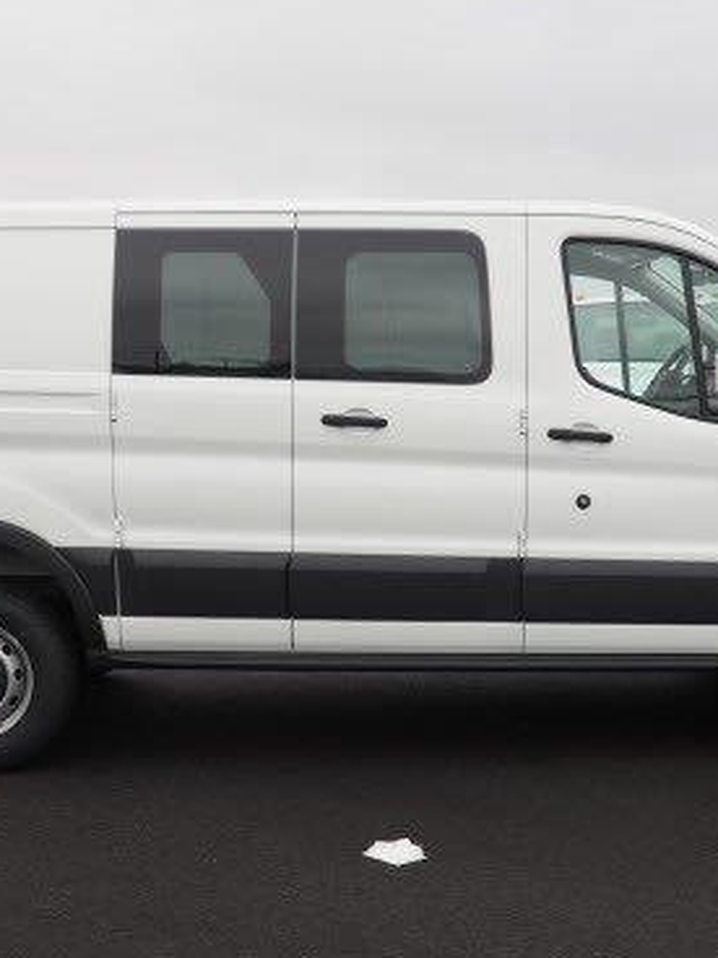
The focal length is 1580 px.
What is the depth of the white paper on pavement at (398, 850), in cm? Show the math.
Opposite edges: (363, 856), (424, 849)
Actual span ≈ 19.8 cm
Span in pixels = √((424 − 363)² + (856 − 849)²) = 61 px
Depth = focal length × actual span ÷ span in pixels = 1580 × 19.8 ÷ 61 = 512.9 cm
